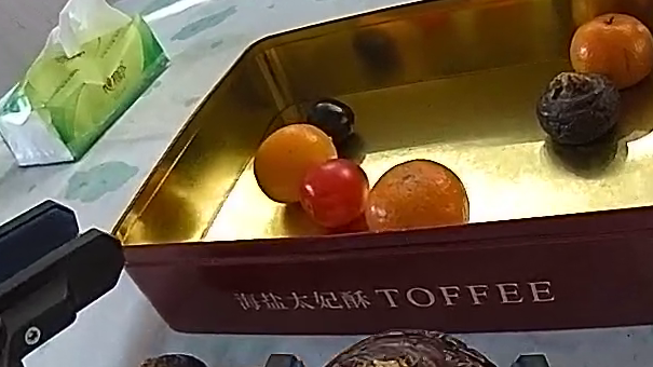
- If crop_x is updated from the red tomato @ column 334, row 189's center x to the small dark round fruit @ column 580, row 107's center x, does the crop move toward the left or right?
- right
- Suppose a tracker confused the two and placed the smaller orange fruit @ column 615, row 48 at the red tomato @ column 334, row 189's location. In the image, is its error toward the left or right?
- left
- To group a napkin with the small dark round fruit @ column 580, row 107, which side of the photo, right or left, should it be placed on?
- right
